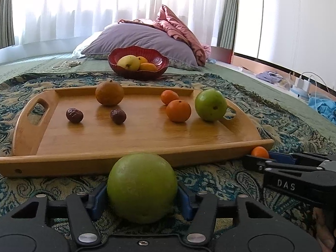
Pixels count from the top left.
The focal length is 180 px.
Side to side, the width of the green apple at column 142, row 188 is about 5 cm.
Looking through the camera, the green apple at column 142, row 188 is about 12 cm away.
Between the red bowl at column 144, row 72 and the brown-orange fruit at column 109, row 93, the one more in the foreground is the brown-orange fruit.
